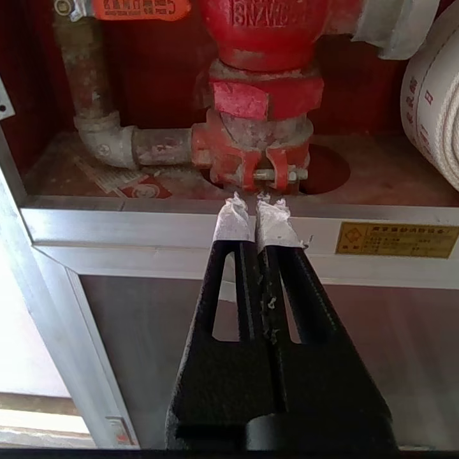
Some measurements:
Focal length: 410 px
What's the end-to-end length of the small yellow label? Use centimetres.
=> 9.3 centimeters
